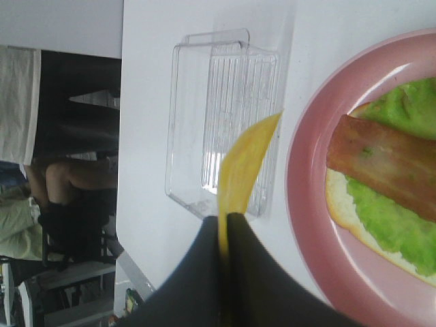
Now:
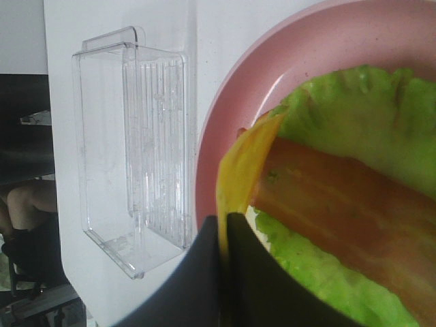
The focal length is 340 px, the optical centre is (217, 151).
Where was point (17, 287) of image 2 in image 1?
[48, 258]
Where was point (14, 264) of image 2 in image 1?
[48, 235]
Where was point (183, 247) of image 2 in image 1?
[258, 214]
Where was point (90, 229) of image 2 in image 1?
[171, 193]
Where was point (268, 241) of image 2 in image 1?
[353, 203]
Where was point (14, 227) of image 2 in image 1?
[50, 200]
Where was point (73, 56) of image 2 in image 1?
[175, 48]
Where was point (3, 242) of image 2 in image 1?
[39, 213]
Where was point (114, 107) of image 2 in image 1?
[196, 93]
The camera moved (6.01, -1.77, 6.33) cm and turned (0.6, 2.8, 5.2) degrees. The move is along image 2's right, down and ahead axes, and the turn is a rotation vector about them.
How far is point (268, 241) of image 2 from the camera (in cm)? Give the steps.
Match in image 1: (353, 203)
Lens distortion: small
With the camera's turn undone = (353, 203) rotated by (-0.6, -2.8, -5.2) degrees = (338, 194)
Shift in x = 338 - 268 = 70 px
Pixels from centre = 338 - 217 = 121 px
Depth = (focal length * move right - pixels from centre * move ahead) / shift = (340 * 6.01 - 121 * 6.33) / 70 = (2043.4 - 765.93) / 70 = 1277.47 / 70 = 18.2 cm
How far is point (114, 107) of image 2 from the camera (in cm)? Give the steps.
Match in image 1: (196, 93)
Lens distortion: small
With the camera's turn undone = (196, 93) rotated by (-0.6, -2.8, -5.2) degrees = (174, 99)
Shift in x = 174 - 114 = 60 px
Pixels from centre = 174 - 217 = -43 px
Depth = (focal length * move right - pixels from centre * move ahead) / shift = (340 * 6.01 - (-43) * 6.33) / 60 = (2043.4 - (-272.19)) / 60 = 2315.59 / 60 = 38.6 cm
